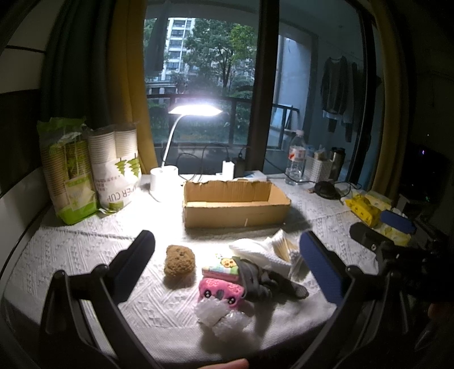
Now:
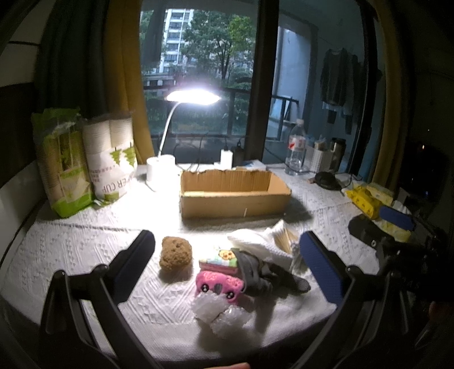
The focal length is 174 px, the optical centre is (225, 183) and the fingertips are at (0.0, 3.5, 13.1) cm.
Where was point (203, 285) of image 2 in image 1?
[206, 291]
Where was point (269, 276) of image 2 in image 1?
[268, 283]
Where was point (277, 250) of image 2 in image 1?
[276, 258]
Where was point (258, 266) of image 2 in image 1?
[258, 274]
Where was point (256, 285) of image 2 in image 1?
[256, 291]
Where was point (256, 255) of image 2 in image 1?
[256, 263]
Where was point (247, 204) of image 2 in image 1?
[248, 214]
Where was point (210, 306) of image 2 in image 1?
[212, 311]
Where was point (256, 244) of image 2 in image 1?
[255, 253]
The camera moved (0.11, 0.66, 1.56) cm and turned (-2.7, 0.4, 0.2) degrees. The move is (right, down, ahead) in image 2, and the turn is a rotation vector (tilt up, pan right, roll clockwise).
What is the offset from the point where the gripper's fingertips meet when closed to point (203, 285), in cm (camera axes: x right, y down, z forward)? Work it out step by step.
Match in image 1: (206, 291)
Lens distortion: too large to triangulate
Depth by eye ≈ 21.5 cm
Right of the camera ≈ -3.2 cm
Down from the camera ≈ 14.5 cm
From the fingertips = (right, down, depth) − fingertips = (-3.2, 14.5, 21.5) − (0.0, 3.5, 13.1) = (-3.2, 11.0, 8.4) cm
Would closing now pinch that exact spot? no
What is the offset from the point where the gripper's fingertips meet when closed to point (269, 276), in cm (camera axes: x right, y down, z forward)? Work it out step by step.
Match in image 1: (268, 283)
Lens distortion: too large to triangulate
Depth by eye ≈ 23.4 cm
Right of the camera ≈ 6.7 cm
Down from the camera ≈ 14.3 cm
From the fingertips = (right, down, depth) − fingertips = (6.7, 14.3, 23.4) − (0.0, 3.5, 13.1) = (6.7, 10.8, 10.3) cm
Would closing now pinch that exact spot? no
